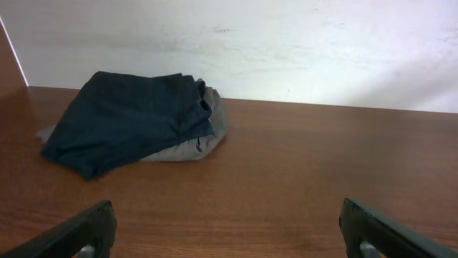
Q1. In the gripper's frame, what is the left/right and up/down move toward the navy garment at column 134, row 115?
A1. left by 6.5 inches, then down by 3.2 inches

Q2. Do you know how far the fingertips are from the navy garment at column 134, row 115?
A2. approximately 13.8 inches

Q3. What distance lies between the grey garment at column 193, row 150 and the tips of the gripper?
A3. approximately 11.0 inches

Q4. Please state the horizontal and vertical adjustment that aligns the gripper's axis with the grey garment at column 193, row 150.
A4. left by 2.2 inches, then down by 4.7 inches

